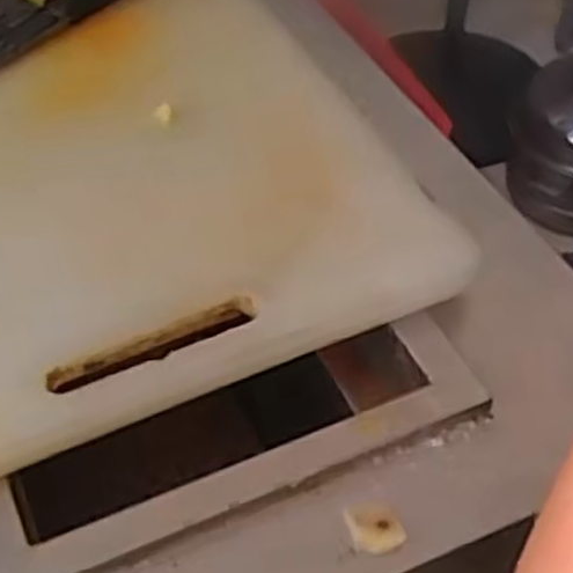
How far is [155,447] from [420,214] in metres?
0.189

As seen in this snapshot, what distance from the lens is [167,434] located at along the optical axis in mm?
481

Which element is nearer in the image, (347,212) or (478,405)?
(478,405)

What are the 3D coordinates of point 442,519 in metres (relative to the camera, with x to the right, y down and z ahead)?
(0.069, 0.104, 0.407)

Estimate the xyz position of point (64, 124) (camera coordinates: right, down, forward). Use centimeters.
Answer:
(-13.1, -9.4, 54.1)

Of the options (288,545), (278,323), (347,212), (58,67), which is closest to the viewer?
(288,545)

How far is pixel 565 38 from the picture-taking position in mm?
2024

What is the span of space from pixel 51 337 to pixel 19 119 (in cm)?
16.4

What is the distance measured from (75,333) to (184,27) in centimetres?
27.8

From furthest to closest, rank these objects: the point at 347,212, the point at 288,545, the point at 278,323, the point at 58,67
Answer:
1. the point at 58,67
2. the point at 347,212
3. the point at 278,323
4. the point at 288,545

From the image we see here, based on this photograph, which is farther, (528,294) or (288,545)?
(528,294)

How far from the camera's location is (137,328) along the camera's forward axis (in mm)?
454

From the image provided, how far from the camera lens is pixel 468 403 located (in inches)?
17.21

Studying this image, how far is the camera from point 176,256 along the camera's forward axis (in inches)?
18.76

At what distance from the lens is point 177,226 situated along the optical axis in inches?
19.23

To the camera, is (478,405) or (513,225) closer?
(478,405)

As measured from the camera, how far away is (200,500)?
1.334 ft

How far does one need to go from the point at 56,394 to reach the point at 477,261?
0.226 metres

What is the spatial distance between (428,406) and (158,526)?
0.138 m

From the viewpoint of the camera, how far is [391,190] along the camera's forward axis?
20.19 inches

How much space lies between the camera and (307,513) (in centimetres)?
40.9

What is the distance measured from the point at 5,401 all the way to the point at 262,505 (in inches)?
5.09

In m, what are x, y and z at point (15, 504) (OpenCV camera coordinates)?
(-0.124, 0.100, 0.407)
